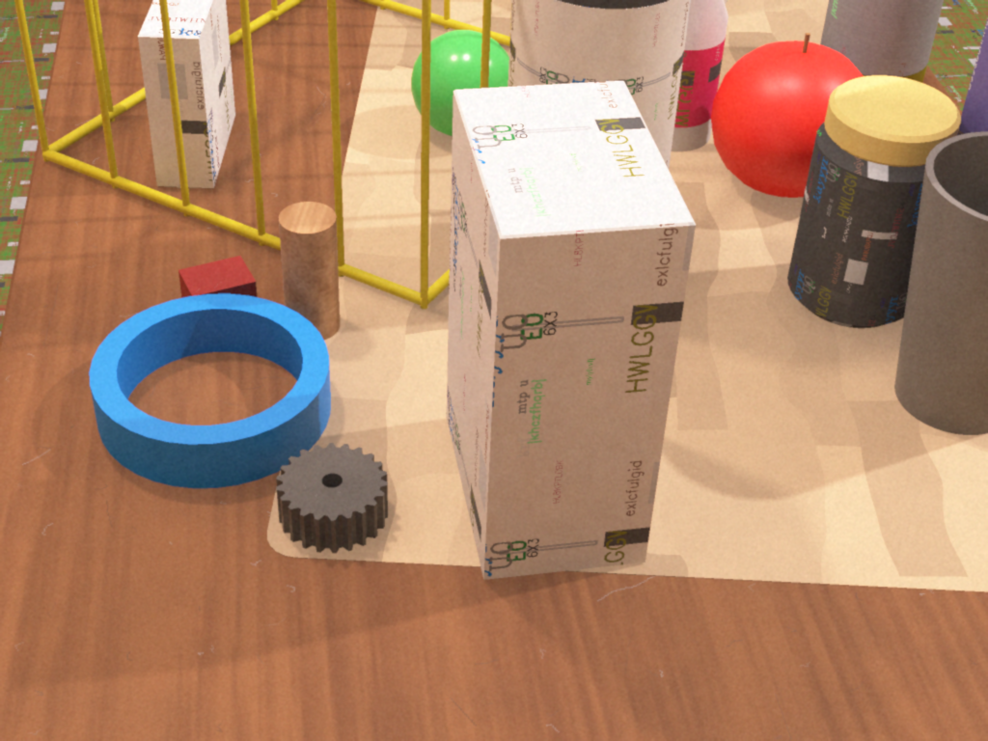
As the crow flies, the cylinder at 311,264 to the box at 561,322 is 186 mm.
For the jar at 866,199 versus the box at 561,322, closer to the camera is the box.
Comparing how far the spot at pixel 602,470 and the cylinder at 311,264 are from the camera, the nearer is the spot at pixel 602,470.
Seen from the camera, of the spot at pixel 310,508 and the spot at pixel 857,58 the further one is the spot at pixel 857,58.
